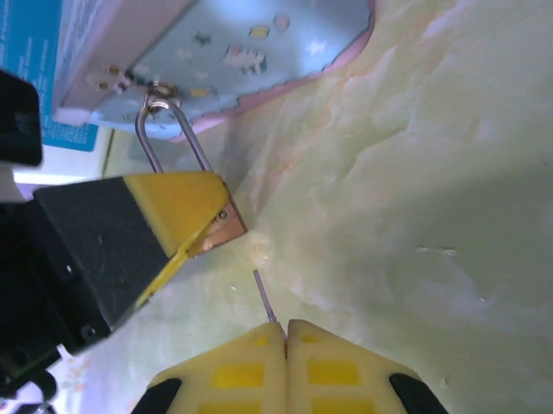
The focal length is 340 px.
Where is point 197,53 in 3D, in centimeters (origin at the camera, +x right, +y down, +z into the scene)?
(-3.0, -5.7, 12.2)

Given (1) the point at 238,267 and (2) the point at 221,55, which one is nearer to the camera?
(2) the point at 221,55

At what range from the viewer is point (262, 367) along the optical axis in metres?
0.069

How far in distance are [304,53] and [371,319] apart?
95 mm

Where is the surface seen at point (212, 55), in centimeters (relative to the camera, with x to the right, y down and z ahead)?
(-2.4, -5.6, 12.3)

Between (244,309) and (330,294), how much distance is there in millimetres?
54

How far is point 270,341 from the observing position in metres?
0.079

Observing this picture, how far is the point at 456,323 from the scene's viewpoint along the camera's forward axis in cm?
8.6

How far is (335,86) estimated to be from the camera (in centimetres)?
12.7

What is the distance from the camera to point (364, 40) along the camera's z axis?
0.385 ft

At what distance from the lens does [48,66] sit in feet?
1.025

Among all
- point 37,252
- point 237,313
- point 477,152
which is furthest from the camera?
point 237,313

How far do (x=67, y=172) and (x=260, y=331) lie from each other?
373 millimetres

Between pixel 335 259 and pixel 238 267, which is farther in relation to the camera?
pixel 238 267

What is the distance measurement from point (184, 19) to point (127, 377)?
0.276m

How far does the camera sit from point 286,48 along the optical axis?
0.119 m

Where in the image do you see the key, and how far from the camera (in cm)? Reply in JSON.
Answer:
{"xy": [263, 297], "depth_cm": 14.7}

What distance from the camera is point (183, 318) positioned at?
205 millimetres
